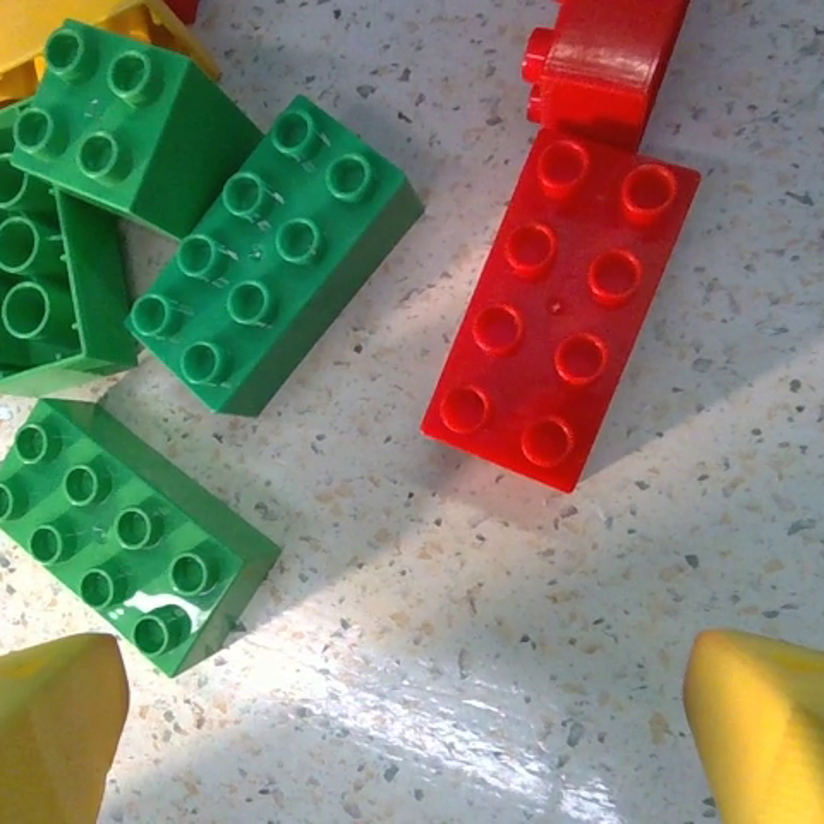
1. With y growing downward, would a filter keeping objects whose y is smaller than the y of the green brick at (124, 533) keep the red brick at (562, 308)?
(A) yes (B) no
(A) yes
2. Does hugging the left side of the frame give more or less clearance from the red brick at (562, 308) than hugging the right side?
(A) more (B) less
(A) more
